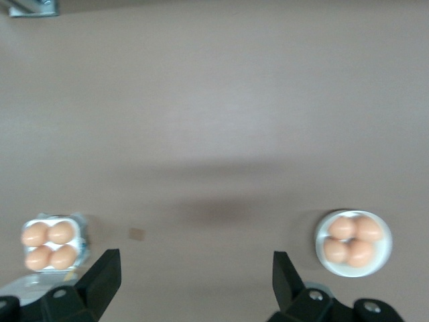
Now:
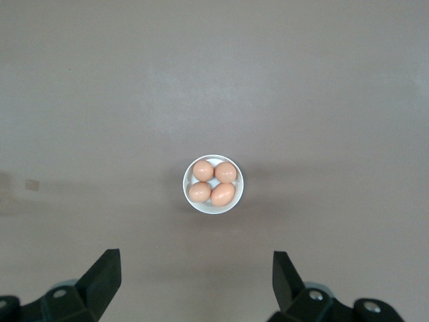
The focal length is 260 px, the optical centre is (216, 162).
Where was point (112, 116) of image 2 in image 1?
[232, 161]
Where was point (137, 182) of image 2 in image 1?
[255, 234]
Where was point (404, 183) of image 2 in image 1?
out of view
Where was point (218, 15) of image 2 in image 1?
[360, 53]
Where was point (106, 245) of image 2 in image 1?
[214, 302]
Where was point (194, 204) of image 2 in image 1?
[328, 265]
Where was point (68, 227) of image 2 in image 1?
[173, 280]
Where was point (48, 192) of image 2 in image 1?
[154, 241]
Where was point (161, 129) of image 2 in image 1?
[287, 176]
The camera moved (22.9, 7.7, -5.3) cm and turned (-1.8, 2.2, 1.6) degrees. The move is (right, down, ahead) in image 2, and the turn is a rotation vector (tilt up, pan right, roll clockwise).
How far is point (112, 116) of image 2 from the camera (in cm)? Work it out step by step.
In image 1: (232, 161)
Lens distortion: small
Corrected for the turn = (232, 161) rotated by (1.8, -2.2, -1.6) degrees = (222, 153)
Disparity in x = 222 − 112 = 110 px
Pixels from centre = 222 − 216 = 6 px
Depth = (focal length × move right − pixels from centre × move ahead) / disparity = (260 × 22.9 − 6 × (-5.3)) / 110 = (5954 − (-31.8)) / 110 = 5985.8 / 110 = 54.4 cm
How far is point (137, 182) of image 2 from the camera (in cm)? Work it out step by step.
In image 1: (255, 234)
Lens distortion: small
Corrected for the turn = (255, 234) rotated by (1.8, -2.2, -1.6) degrees = (246, 224)
Disparity in x = 246 − 137 = 109 px
Pixels from centre = 246 − 216 = 30 px
Depth = (focal length × move right − pixels from centre × move ahead) / disparity = (260 × 22.9 − 30 × (-5.3)) / 109 = (5954 − (-159)) / 109 = 6113 / 109 = 56.1 cm
